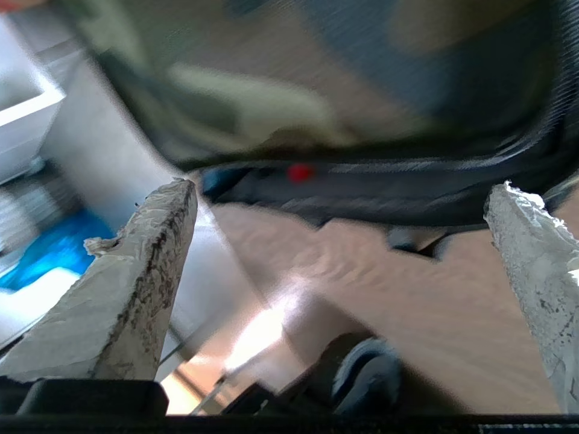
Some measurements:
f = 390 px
Query: Determine whether point (x=365, y=286) is located at a distance greater than 1 meter from the camera. (yes/no)
Result: No
Query: I need to know which is nearer the camera, point (x=344, y=366) or point (x=212, y=270).
Result: Point (x=344, y=366)
Query: In this picture, how far from the camera is point (x=17, y=146)?
Result: 0.972 meters
Query: How far back from the lens is point (x=402, y=291)?
Result: 0.492 meters
Query: I need to know: is point (x=401, y=367) over 0.5 meters from the camera? (yes/no)
Result: Yes
